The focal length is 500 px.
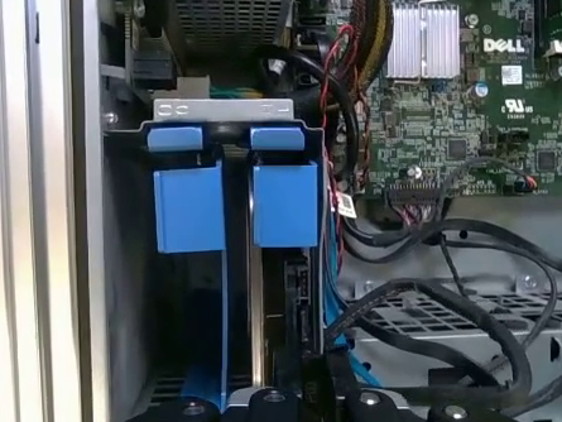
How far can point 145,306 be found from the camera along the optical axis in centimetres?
21.9

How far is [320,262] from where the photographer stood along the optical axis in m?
0.166

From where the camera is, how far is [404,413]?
0.101m

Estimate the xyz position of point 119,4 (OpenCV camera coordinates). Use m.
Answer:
(-0.054, -0.070, 0.167)

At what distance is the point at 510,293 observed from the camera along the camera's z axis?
0.320 metres

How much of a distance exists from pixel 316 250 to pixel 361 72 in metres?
0.113

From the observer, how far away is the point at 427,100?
0.997 ft

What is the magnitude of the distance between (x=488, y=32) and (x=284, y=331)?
242 millimetres

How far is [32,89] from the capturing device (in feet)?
0.974

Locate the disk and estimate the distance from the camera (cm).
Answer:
(286,214), 15.7 cm

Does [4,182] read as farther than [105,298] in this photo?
Yes

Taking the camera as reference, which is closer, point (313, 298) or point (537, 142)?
point (313, 298)

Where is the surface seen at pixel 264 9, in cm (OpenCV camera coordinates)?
(-0.7, -8.6, 21.4)

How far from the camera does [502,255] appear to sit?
12.72 inches

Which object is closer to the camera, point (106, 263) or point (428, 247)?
point (106, 263)

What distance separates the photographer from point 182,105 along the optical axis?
0.155 meters

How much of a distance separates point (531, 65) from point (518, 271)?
0.129m

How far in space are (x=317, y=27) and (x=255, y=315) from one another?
0.630ft
